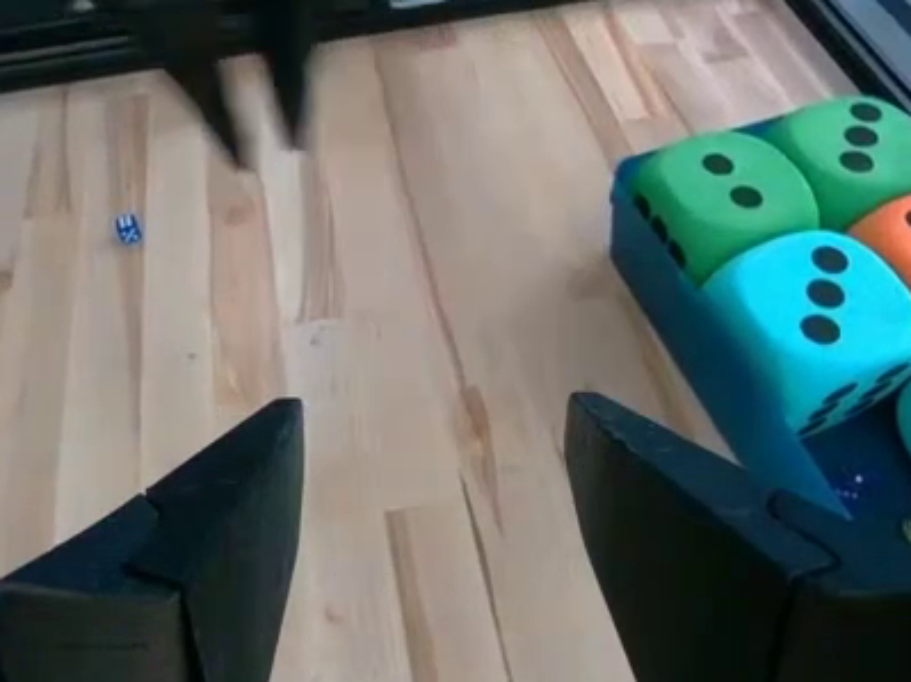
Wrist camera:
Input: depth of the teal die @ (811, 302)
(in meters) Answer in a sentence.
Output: The distance from the camera to the teal die @ (811, 302) is 0.352 meters.
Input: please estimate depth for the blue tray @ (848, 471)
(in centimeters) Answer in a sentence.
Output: The distance from the camera to the blue tray @ (848, 471) is 38.0 centimeters.
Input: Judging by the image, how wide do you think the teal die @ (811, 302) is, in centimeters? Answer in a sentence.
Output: The teal die @ (811, 302) measures 8.5 centimeters across.
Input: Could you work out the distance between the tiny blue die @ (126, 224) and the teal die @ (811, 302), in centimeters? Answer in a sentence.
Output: The distance separating the tiny blue die @ (126, 224) and the teal die @ (811, 302) is roughly 42.2 centimeters.
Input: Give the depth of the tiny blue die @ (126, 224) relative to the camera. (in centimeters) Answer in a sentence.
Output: The z-distance from the camera to the tiny blue die @ (126, 224) is 52.0 centimeters.
